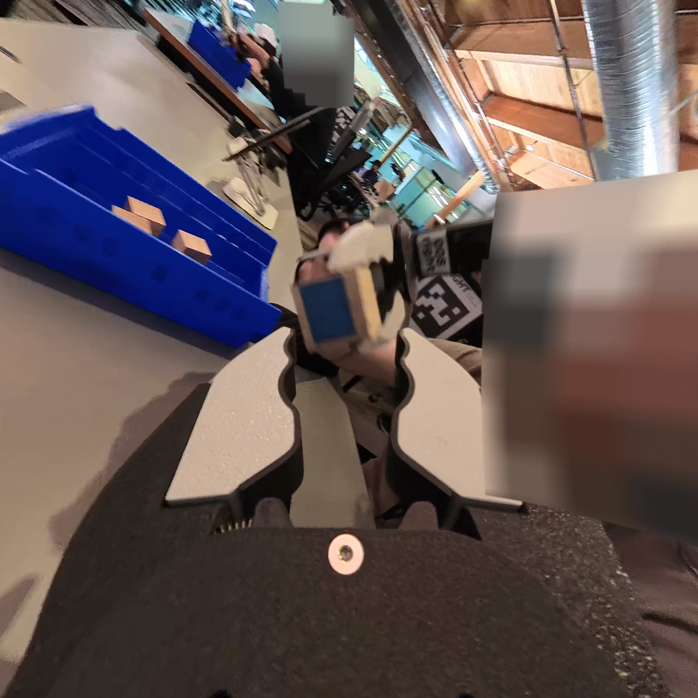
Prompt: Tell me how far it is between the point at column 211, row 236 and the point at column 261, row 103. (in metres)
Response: about 2.059 metres

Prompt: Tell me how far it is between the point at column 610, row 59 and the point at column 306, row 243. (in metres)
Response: about 2.763 metres

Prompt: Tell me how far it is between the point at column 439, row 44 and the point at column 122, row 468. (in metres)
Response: about 6.813 metres

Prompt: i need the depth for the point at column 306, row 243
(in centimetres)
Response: about 334.0 centimetres

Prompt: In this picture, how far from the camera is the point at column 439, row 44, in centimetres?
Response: about 462.6 centimetres

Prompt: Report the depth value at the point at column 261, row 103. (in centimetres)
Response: about 193.4 centimetres

